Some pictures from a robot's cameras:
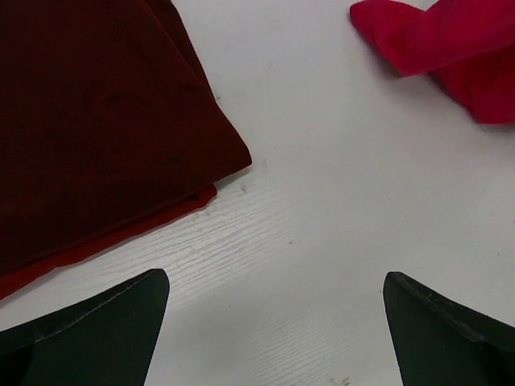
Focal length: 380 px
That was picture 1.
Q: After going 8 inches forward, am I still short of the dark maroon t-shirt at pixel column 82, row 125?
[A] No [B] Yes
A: [A] No
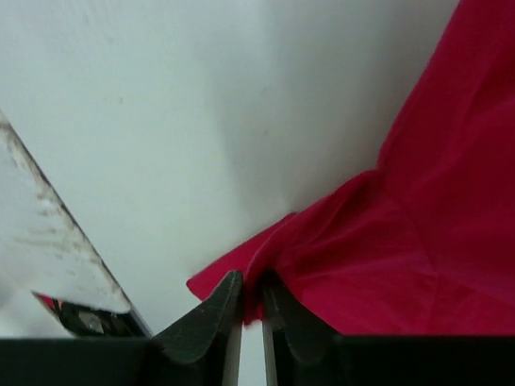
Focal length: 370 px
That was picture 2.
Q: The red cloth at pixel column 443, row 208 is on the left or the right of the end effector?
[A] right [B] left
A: [A] right
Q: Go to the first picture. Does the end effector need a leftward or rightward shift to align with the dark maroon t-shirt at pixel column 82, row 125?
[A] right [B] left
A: [B] left
